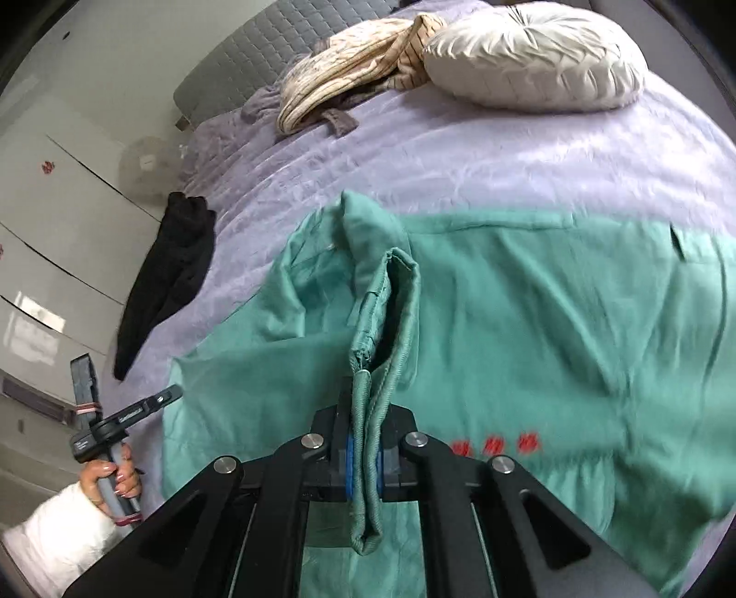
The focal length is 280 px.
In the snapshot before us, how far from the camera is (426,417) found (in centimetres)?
15.8

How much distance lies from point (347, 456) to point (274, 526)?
0.03 m

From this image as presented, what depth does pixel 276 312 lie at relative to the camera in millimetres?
265

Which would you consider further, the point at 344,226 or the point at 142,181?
the point at 142,181

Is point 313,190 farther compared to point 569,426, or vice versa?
point 313,190

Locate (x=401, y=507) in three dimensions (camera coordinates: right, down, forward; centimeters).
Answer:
(2.3, 10.9, 12.9)

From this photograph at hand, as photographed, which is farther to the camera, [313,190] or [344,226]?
[313,190]

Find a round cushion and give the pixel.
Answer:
[529, 55]

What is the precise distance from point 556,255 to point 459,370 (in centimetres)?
10.0

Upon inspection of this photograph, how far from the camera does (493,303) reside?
0.540ft

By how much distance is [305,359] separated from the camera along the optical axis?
22.1 centimetres

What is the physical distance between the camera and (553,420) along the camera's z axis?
12.1cm

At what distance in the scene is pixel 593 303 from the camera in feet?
0.42

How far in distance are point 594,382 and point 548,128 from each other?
11.40 inches

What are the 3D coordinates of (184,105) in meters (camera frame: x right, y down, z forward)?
(-1.000, -1.180, 1.044)

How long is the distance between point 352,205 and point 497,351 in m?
0.16

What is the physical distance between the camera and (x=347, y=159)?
39.0 centimetres

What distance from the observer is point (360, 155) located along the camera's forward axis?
0.38m
